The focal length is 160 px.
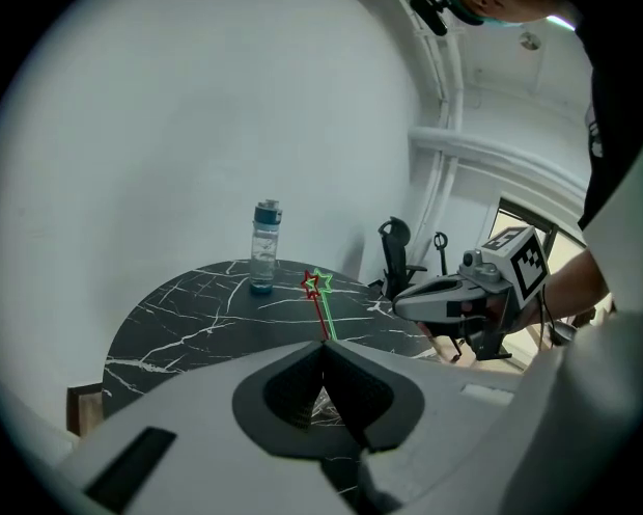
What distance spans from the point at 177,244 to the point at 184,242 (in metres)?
0.025

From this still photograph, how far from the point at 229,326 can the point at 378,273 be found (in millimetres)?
2007

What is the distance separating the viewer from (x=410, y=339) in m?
0.386

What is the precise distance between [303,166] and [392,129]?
3.524ft

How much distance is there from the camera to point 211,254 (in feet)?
1.935

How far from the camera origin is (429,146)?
1368 mm

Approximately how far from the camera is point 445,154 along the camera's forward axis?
4.335 feet

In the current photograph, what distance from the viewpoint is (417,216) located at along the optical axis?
168.1cm

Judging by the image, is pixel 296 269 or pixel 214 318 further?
pixel 296 269

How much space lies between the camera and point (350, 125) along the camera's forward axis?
0.817 metres

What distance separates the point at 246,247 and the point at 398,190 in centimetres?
167.0

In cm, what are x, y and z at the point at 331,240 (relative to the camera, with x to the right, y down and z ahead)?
(7.1, -12.4, 112.3)

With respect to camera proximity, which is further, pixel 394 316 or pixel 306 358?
pixel 394 316

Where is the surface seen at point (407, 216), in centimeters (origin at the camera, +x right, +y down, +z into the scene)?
(109.3, -52.9, 182.4)

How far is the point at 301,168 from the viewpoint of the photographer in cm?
74.2

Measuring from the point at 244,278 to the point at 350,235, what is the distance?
3.110 feet

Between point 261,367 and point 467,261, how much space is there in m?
0.251

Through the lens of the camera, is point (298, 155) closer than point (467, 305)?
No

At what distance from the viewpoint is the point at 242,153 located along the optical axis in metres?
0.522

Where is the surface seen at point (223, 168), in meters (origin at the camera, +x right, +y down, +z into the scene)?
(-0.375, -0.341, 0.499)

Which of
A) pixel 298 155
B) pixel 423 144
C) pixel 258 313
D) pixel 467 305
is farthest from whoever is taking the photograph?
pixel 423 144

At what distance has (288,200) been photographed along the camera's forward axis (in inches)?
30.40

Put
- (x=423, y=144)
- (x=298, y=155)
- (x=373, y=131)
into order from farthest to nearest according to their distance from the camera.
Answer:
(x=423, y=144) > (x=373, y=131) > (x=298, y=155)
